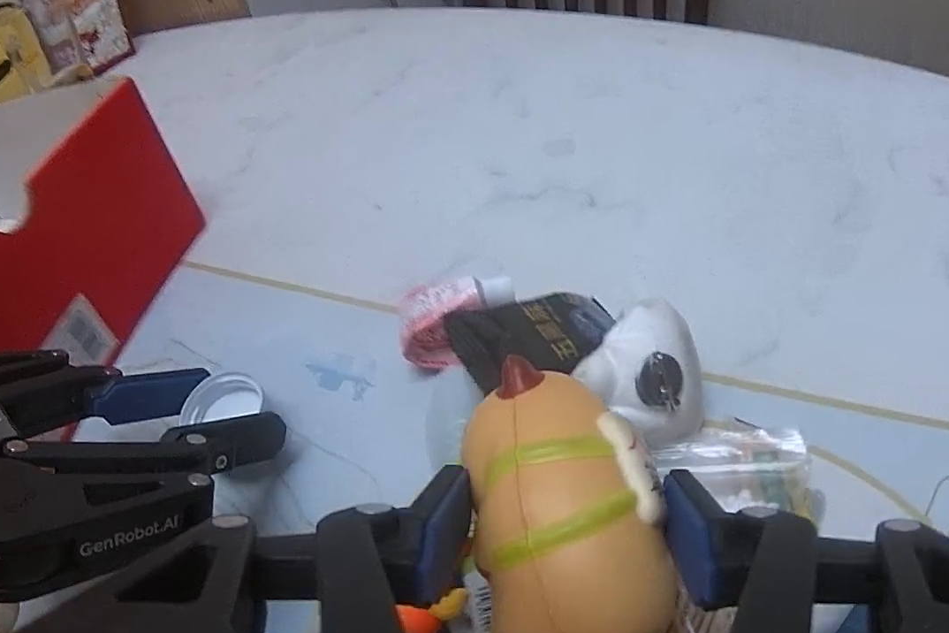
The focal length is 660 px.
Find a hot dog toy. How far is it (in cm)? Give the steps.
Location: (571, 512)
Endpoints: (475, 523), (659, 493)
Apparent size = √((659 - 475)² + (523 - 493)²) = 186 px
True size ≈ 3.8 cm
Distance = focal length · true size / apparent size = 660 · 3.8 / 186 = 13.5 cm
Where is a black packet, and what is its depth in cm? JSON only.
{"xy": [540, 335], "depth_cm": 22.9}
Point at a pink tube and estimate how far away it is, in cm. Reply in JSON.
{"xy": [434, 313], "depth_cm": 25.5}
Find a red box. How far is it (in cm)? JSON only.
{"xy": [54, 247], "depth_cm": 23.9}
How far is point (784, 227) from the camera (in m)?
0.307
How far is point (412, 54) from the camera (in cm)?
45.5
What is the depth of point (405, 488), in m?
0.237
